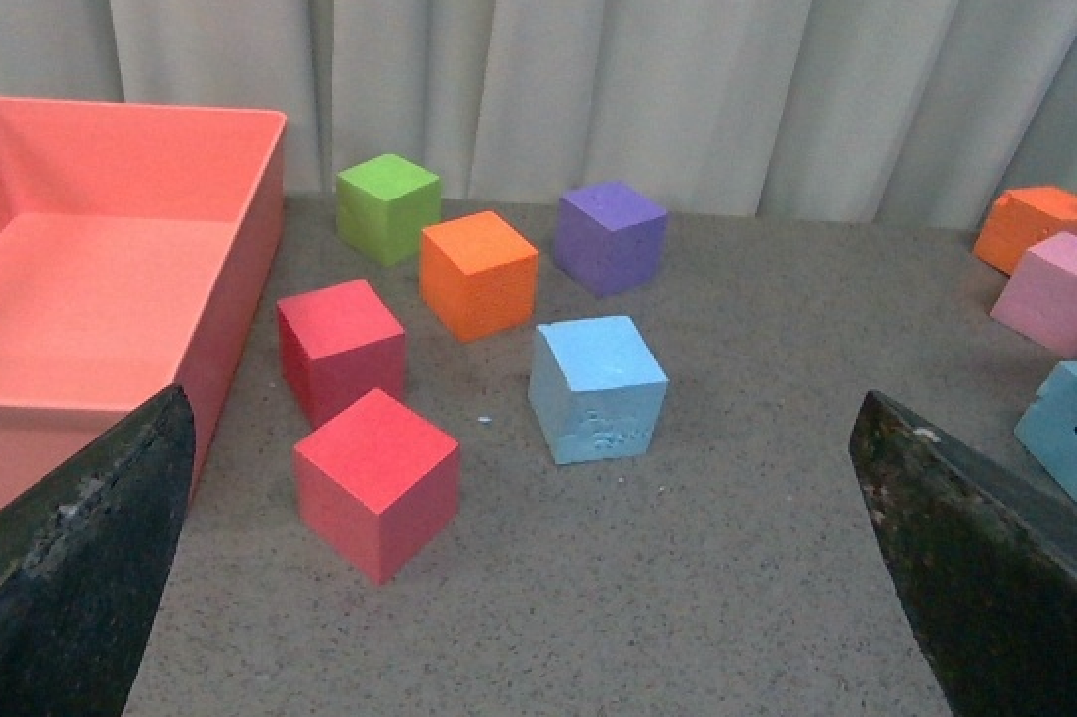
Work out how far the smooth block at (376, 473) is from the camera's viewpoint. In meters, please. 0.38
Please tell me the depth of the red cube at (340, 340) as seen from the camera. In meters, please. 0.46
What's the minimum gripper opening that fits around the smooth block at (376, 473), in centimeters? 8
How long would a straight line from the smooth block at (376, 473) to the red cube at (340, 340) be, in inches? 4
